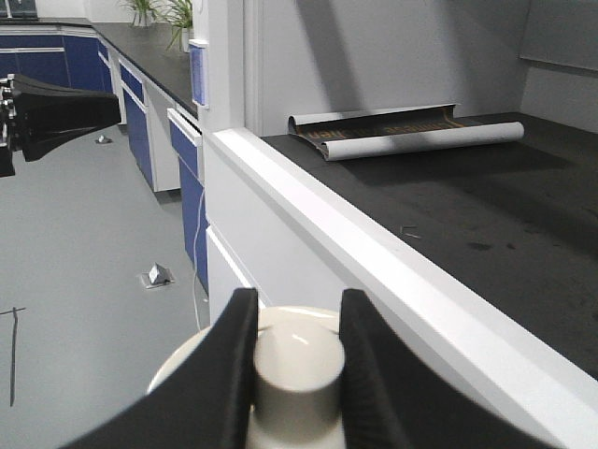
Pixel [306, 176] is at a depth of 0.642 m.
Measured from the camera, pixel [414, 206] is 0.620 m away.
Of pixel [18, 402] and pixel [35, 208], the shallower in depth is pixel [18, 402].
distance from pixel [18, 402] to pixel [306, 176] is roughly 1.226 m
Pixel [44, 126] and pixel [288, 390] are 0.309 m apart.
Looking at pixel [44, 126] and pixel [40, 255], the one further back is pixel [40, 255].
